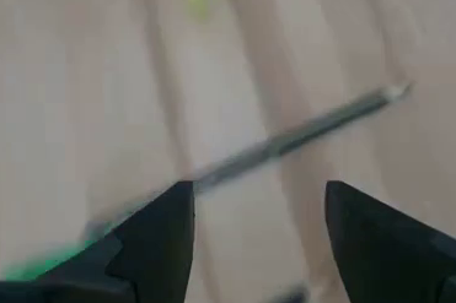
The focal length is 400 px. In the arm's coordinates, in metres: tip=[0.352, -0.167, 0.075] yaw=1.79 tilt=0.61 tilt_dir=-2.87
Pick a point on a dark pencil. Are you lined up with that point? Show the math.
Dark pencil: at (302, 133)
Going straight down, the gripper lands at: (254, 215)
Offset right in the picture: about 0.023 m
Offset up in the picture: about 0.039 m
Picture right, in the arm's axes = (cos(yaw), sin(yaw)) = (cos(1.79), sin(1.79)) = (-0.217, 0.976)
Picture up, in the arm's axes = (-sin(yaw), cos(yaw)) = (-0.976, -0.217)
Move = offset right * picture right + offset up * picture up = 0.023 * (-0.217, 0.976) + 0.039 * (-0.976, -0.217) = (-0.043, 0.014) m
Target = tip + move = (0.352, -0.167) + (-0.043, 0.014) = (0.309, -0.153) m
Distance to move = sqrt((-0.043)^2 + 0.014^2) = 0.045 m
Lined up (within 0.02 m)? 0.045 >= 0.02, so no
